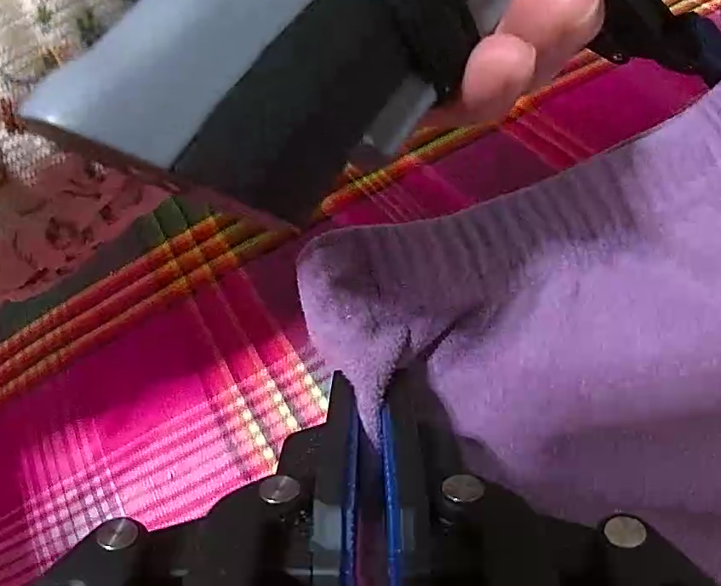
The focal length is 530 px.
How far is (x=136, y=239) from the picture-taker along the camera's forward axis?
19.6cm

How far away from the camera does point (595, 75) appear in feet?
0.708

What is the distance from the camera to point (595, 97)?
207mm

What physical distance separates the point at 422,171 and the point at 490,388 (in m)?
0.101

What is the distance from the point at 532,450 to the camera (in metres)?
0.114

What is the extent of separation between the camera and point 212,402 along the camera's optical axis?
0.149 m

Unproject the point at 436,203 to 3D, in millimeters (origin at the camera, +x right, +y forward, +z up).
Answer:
(27, 185, 32)

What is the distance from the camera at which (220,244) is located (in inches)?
7.34

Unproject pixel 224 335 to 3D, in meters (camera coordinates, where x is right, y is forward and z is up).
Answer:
(-0.043, 0.163, -0.014)

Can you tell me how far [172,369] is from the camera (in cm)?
15.8

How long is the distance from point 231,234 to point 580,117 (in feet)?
0.501

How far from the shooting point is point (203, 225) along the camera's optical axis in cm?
19.4

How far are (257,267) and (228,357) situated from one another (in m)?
0.036

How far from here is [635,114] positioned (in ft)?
0.646

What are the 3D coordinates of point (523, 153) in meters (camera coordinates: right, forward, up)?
(0.064, 0.192, 0.054)

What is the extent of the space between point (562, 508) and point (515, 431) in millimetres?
22
